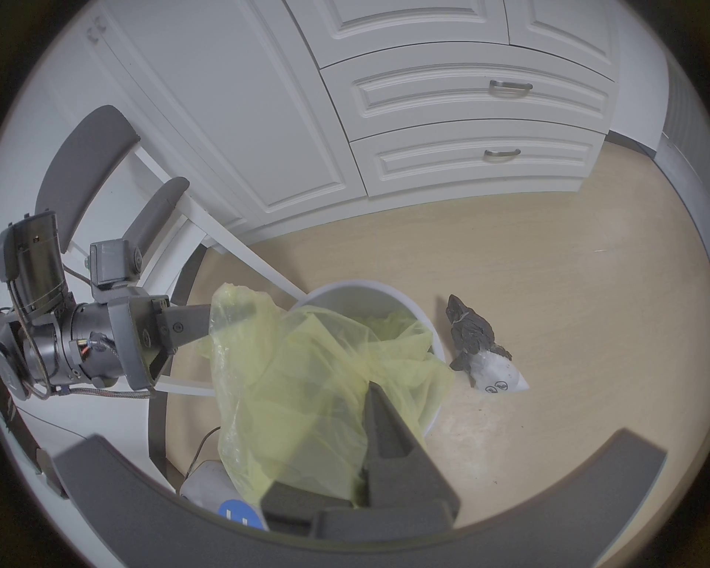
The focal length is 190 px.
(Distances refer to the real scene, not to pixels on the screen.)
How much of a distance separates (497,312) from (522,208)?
37.4cm

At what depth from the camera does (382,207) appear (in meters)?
0.609

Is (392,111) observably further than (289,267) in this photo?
No

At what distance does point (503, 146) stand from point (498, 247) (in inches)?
10.86

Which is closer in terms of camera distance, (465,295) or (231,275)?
(465,295)

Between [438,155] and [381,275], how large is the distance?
356 mm

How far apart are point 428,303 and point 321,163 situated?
0.457 m

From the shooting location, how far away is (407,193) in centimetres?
54.8

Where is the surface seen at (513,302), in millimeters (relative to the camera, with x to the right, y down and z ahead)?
(374, 43, 372)

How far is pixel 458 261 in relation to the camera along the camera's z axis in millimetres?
465

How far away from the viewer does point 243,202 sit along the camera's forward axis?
0.570m

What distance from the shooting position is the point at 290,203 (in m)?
0.585

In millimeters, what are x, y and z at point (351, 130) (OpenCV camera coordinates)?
(-8, -361, 377)

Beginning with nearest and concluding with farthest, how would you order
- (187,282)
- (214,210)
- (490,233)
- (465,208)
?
(490,233), (465,208), (214,210), (187,282)

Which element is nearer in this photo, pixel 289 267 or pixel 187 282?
pixel 289 267

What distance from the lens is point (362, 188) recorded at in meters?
0.535

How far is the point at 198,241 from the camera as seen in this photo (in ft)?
0.801

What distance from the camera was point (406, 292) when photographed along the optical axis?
0.475 m

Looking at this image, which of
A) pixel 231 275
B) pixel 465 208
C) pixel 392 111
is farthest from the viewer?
pixel 231 275

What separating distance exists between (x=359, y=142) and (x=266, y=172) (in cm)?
27.6

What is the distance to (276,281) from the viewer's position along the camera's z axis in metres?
0.405

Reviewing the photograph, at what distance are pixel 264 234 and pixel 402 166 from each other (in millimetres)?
584

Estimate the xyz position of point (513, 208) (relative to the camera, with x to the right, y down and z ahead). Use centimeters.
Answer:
(49.7, -24.0, 47.2)
